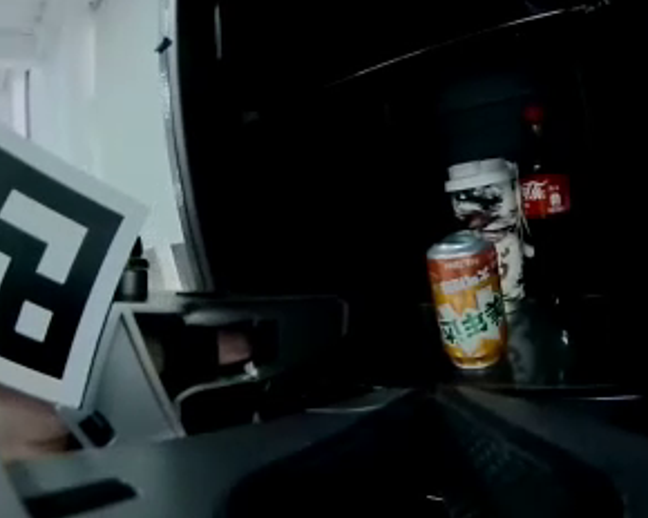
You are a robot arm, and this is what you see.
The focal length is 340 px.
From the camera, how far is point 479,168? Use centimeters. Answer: The depth is 33.1 centimeters.
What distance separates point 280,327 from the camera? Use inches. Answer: About 5.8 inches.
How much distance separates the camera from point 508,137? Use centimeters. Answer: I'd estimate 36.5 centimeters.
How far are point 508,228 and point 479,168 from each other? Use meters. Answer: It's about 0.078 meters.
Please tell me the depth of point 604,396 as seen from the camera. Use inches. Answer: It's 7.1 inches away.
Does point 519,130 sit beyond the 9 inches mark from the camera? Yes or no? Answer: Yes.
